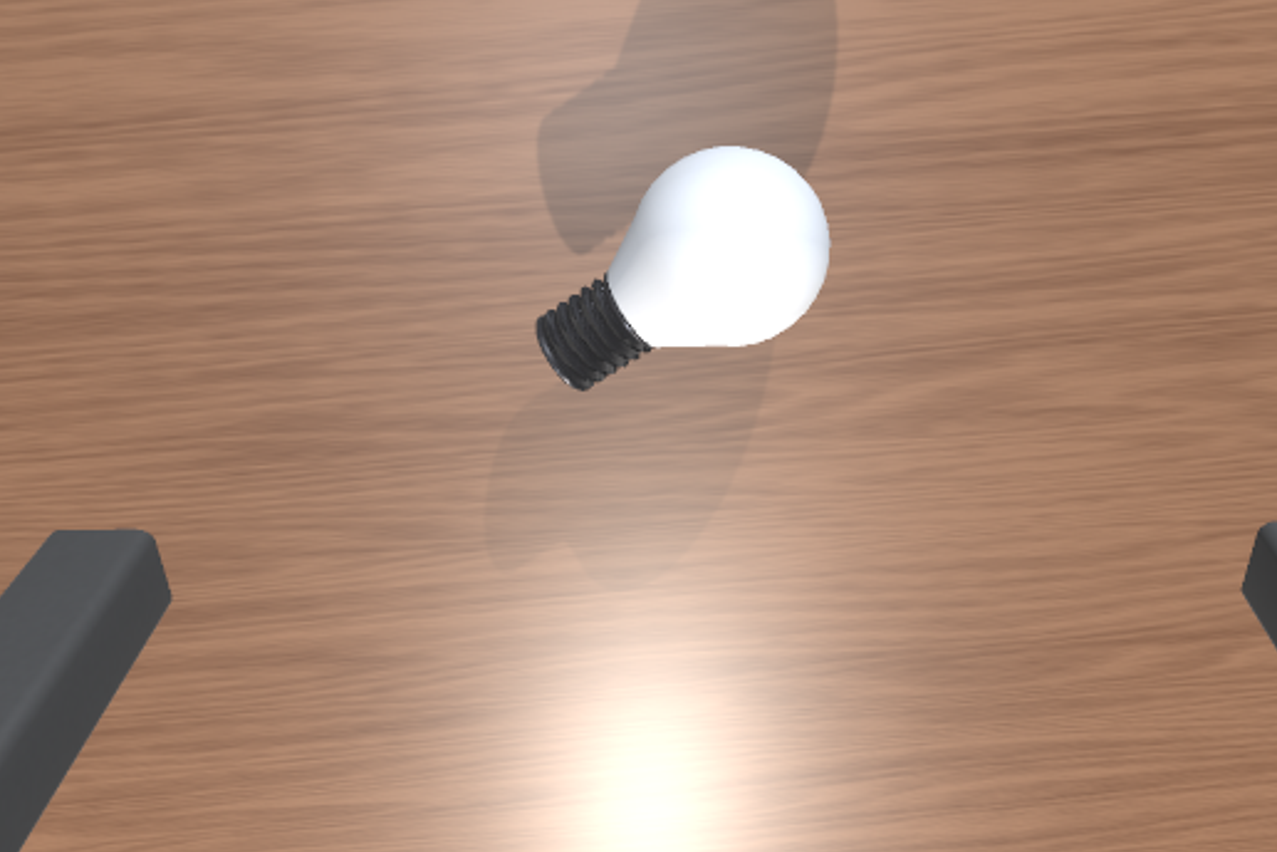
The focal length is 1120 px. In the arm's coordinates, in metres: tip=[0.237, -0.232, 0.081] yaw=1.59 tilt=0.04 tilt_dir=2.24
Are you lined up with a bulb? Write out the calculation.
Bulb: at (696, 266)
Going straight down, the gripper lands at: (694, 222)
Offset right in the picture ≈ 0.000 m
Offset up in the picture ≈ -0.007 m
Picture right, in the arm's axes = (cos(yaw), sin(yaw)) = (cos(1.59), sin(1.59)) = (-0.019, 1.000)
Picture up, in the arm's axes = (-sin(yaw), cos(yaw)) = (-1.000, -0.019)
Move = offset right × picture right + offset up × picture up = 0.000 × (-0.019, 1.000) + (-0.007) × (-1.000, -0.019) = (0.007, 0.000) m
Goal = tip + move = (0.237, -0.232) + (0.007, 0.000) = (0.244, -0.232) m
Length of the move = √(0.007² + 0.000²) = 0.007 m
Lined up (within 0.02 m)? 0.007 < 0.02, so yes
